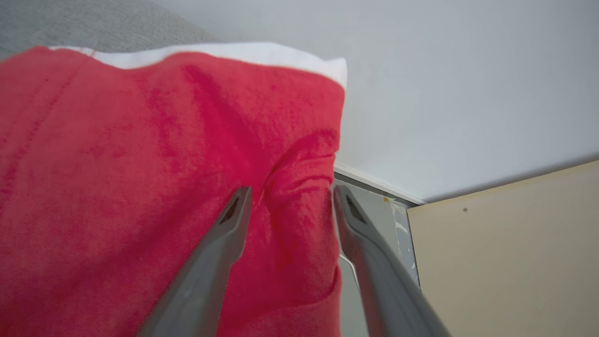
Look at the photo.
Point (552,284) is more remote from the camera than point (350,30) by 0.100 meters.
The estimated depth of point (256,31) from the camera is 0.325 meters.
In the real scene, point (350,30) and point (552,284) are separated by 0.582 meters, point to point.
